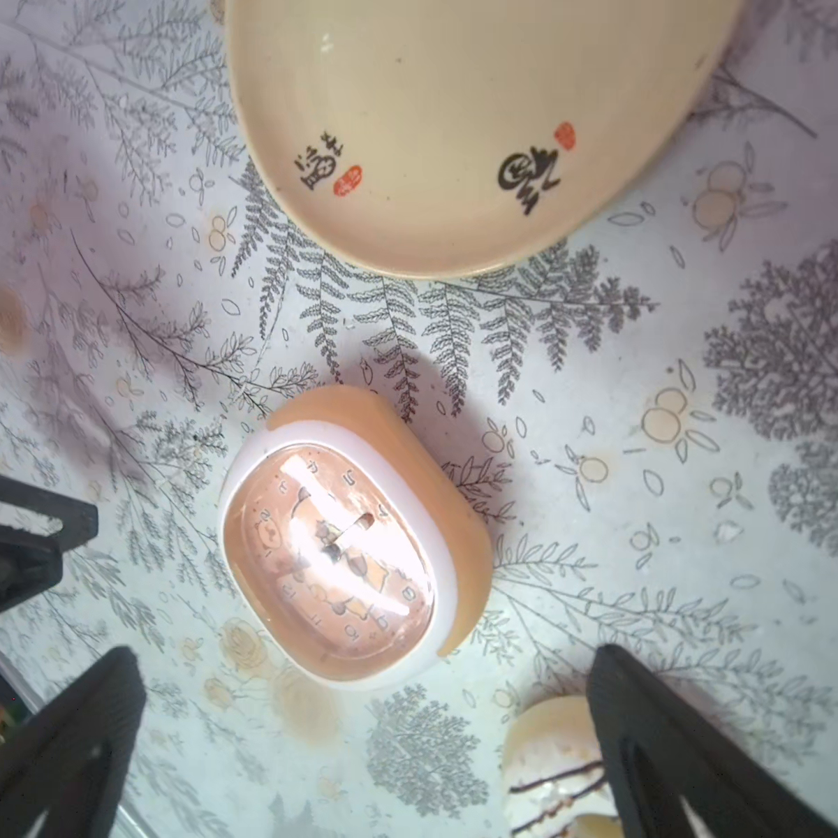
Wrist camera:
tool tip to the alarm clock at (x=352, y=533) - 7.6 cm
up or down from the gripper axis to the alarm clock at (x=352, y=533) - down
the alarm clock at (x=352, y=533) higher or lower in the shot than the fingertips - higher
